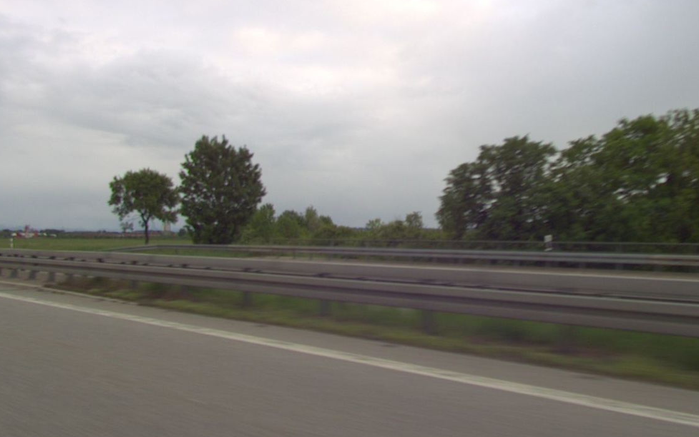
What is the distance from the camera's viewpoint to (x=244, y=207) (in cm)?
4957

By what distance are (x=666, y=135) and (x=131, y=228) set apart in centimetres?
4536

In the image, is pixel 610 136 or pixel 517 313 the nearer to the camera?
pixel 517 313

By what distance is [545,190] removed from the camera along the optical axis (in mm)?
30510

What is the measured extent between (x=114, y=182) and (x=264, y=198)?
14824 millimetres

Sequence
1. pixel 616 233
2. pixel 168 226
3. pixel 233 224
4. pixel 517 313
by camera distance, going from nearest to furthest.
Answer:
pixel 517 313, pixel 616 233, pixel 233 224, pixel 168 226

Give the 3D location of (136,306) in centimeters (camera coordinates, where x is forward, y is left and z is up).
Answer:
(1209, 408, -164)

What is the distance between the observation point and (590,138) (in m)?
36.2

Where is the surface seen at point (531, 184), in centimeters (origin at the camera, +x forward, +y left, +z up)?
(3172, -939, 171)

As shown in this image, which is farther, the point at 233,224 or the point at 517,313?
the point at 233,224

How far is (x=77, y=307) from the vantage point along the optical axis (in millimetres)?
12301

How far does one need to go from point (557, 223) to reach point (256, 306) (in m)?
24.2

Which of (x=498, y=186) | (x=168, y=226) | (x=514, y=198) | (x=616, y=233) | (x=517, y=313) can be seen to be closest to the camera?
(x=517, y=313)

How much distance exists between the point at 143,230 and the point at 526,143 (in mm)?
37908

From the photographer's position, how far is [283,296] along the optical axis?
984 centimetres

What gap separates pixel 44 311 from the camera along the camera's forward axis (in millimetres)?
11683

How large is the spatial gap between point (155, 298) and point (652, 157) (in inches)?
1204

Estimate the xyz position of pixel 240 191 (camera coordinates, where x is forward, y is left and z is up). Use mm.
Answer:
(49261, 8528, 2017)

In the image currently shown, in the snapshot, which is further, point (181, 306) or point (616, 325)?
point (181, 306)

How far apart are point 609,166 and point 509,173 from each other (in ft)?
24.4

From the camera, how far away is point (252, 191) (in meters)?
50.3

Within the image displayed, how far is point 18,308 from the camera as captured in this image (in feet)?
40.1

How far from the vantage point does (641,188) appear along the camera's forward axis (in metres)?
33.8
